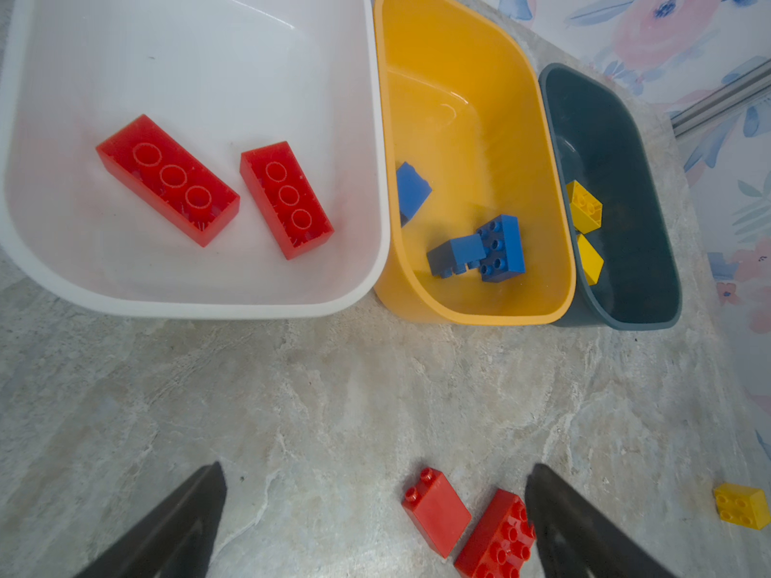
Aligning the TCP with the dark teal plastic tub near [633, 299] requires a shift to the right.
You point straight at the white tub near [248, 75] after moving 8.8 cm left and 11.7 cm up.
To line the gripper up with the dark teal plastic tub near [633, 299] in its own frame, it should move 28.5 cm right and 7.2 cm down.
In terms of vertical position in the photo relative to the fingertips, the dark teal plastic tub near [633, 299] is further up.
